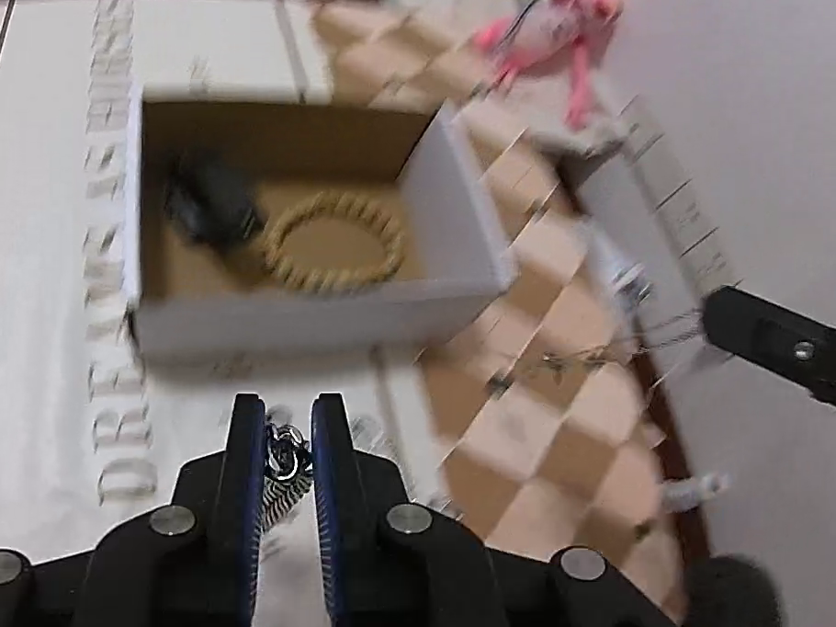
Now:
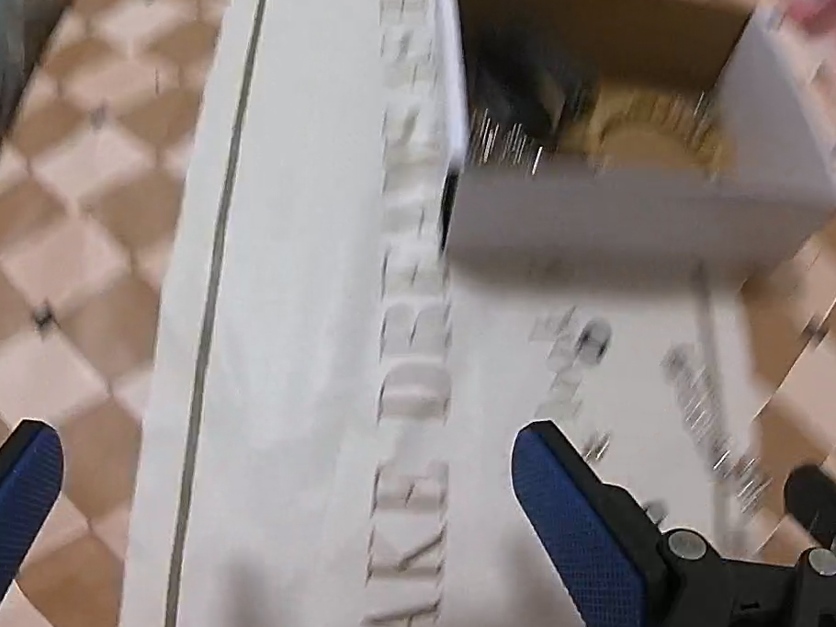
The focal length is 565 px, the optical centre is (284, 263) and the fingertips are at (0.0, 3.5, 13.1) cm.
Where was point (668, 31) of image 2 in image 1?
[351, 136]
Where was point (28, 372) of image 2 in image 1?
out of view
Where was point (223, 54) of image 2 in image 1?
out of view
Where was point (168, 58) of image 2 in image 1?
out of view
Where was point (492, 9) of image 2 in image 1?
[178, 136]
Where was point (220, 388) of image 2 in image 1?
out of view
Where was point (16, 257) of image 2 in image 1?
out of view
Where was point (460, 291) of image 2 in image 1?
[156, 392]
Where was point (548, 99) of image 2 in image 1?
[221, 223]
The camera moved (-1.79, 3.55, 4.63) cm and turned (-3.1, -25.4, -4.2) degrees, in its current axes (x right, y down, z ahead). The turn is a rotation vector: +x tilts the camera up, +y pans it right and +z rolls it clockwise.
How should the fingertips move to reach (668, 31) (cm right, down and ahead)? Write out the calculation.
Match in image 1: (351, 136)
Lens distortion: too large to triangulate
Estimated depth: about 22.2 cm
Right of the camera: about 19.7 cm
Down from the camera: about -11.8 cm
Offset = (right, down, depth) - fingertips = (19.7, -11.8, 22.2) - (0.0, 3.5, 13.1) = (19.7, -15.3, 9.1) cm
If I closed now, would that point be between the fingertips? no
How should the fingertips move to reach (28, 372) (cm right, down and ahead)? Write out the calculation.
Match in image 1: out of view, so can't triangulate
Estimated depth: about 23.9 cm
Right of the camera: about -11.9 cm
Down from the camera: about 5.1 cm
Offset = (right, down, depth) - fingertips = (-11.9, 5.1, 23.9) - (0.0, 3.5, 13.1) = (-11.9, 1.6, 10.8) cm
If I closed now, would that point be between the fingertips? no
